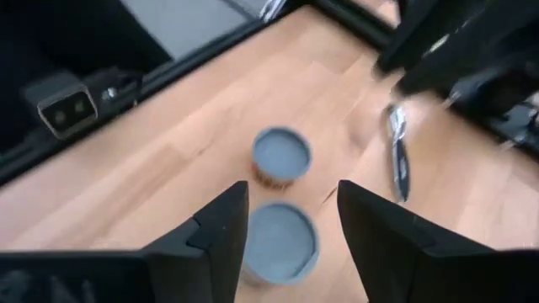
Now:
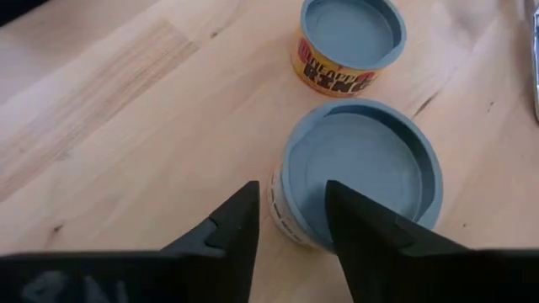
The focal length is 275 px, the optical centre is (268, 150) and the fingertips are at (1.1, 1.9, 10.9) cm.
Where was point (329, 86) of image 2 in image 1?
[270, 186]
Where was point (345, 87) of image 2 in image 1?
[279, 187]
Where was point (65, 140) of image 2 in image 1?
[107, 223]
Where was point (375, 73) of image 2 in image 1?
[295, 180]
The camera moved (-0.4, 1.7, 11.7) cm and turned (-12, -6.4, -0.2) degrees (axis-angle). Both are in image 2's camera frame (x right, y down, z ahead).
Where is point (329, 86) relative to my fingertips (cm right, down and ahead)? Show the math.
Match in image 1: (270, 186)
Lens distortion: small
With the camera's turn undone = (270, 186) rotated by (12, 6.4, 0.2) degrees = (301, 128)
Shift in y = 128 - 86 = 42 px
Pixels from centre = 128 - 150 = -22 px
Depth = (focal length * move down - pixels from centre * move ahead) / shift = (275 * 1.7 - (-22) * 11.7) / 42 = (467.5 - (-257.4)) / 42 = 724.9 / 42 = 17.3 cm
Right of the camera = (x - centre x) * depth / focal length = (329 - 268) * 17.3 / 275 = 3.8 cm
Down from the camera = (y - centre y) * depth / focal length = (86 - 150) * 17.3 / 275 = -4.0 cm
From the fingertips = (right, down, depth) - fingertips = (3.8, -4.0, 17.3) - (1.1, 1.9, 10.9) = (2.7, -5.9, 6.4) cm
If I closed now, would that point be between the fingertips? no
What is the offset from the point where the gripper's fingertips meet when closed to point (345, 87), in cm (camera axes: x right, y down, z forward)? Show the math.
Match in image 1: (279, 187)
Lens distortion: small
With the camera's turn undone = (279, 187) rotated by (12, 6.4, 0.2) degrees = (310, 129)
Shift in y = 129 - 87 = 42 px
Pixels from centre = 129 - 150 = -21 px
Depth = (focal length * move down - pixels from centre * move ahead) / shift = (275 * 1.7 - (-21) * 11.7) / 42 = (467.5 - (-245.7)) / 42 = 713.2 / 42 = 17.0 cm
Right of the camera = (x - centre x) * depth / focal length = (345 - 268) * 17.0 / 275 = 4.8 cm
Down from the camera = (y - centre y) * depth / focal length = (87 - 150) * 17.0 / 275 = -3.9 cm
From the fingertips = (right, down, depth) - fingertips = (4.8, -3.9, 17.0) - (1.1, 1.9, 10.9) = (3.7, -5.8, 6.1) cm
If I closed now, would that point be between the fingertips? no
